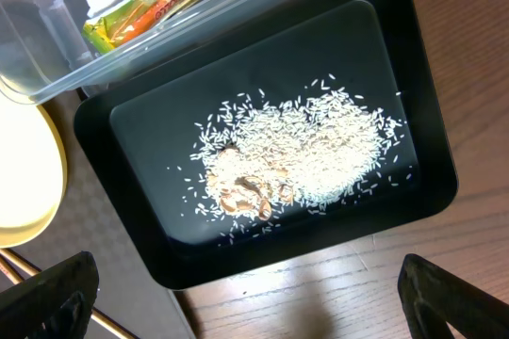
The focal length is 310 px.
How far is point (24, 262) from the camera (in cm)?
33.8
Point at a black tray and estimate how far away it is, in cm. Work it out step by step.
Position in the image: (353, 39)
Edges: (103, 186), (433, 87)
Size in pixels = √((433 − 103)² + (186 − 87)²) = 345 px
Actual size ≈ 27.2 cm
Depth = focal length × actual size ÷ size in pixels = 310 × 27.2 ÷ 345 = 24.4 cm
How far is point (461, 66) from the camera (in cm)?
24.4
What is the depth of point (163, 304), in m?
0.336
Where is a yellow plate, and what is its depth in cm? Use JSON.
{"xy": [5, 151], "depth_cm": 30.2}
